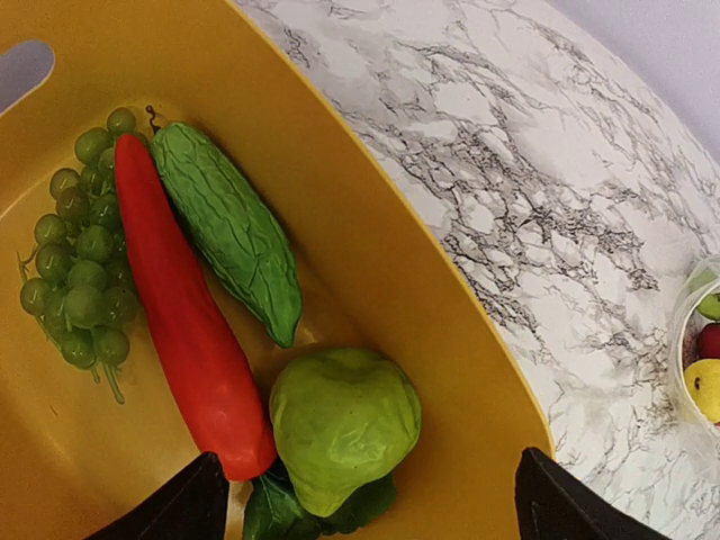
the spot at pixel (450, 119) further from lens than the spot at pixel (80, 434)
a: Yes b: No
a
